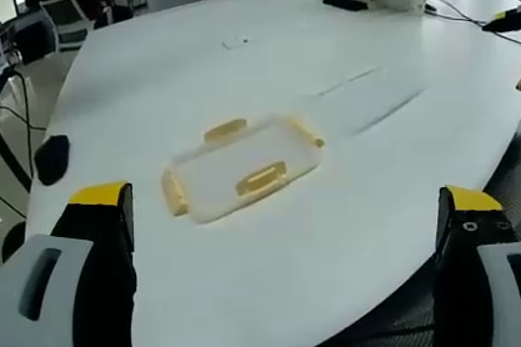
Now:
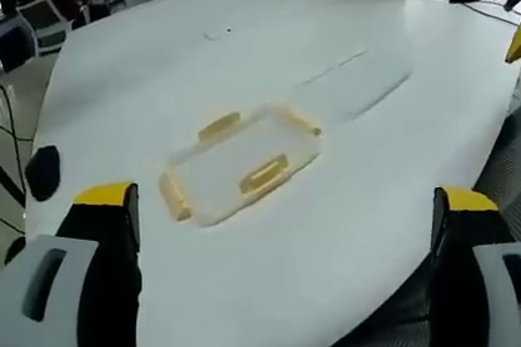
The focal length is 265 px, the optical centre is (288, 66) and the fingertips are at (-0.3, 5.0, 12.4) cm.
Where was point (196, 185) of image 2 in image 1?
[196, 184]
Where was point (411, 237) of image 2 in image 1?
[412, 248]
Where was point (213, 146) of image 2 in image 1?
[217, 149]
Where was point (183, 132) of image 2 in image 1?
[189, 134]
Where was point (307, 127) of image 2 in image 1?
[310, 139]
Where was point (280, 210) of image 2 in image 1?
[274, 214]
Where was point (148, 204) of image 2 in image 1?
[147, 199]
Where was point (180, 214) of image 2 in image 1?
[177, 209]
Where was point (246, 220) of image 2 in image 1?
[243, 220]
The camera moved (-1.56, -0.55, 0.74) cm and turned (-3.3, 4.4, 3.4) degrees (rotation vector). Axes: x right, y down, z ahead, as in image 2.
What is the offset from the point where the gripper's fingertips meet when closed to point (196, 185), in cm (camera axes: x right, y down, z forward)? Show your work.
In image 1: (196, 184)
Lens distortion: too large to triangulate
Depth ≈ 26.5 cm
Right of the camera ≈ -10.3 cm
Down from the camera ≈ 13.5 cm
From the fingertips = (right, down, depth) − fingertips = (-10.3, 13.5, 26.5) − (-0.3, 5.0, 12.4) = (-10.0, 8.5, 14.1) cm
If I closed now, would that point be between the fingertips? no
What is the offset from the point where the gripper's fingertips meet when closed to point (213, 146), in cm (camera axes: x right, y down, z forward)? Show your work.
In image 1: (217, 149)
Lens distortion: too large to triangulate
Depth ≈ 31.8 cm
Right of the camera ≈ -9.6 cm
Down from the camera ≈ 10.3 cm
From the fingertips = (right, down, depth) − fingertips = (-9.6, 10.3, 31.8) − (-0.3, 5.0, 12.4) = (-9.3, 5.3, 19.4) cm
If I closed now, would that point be between the fingertips? no
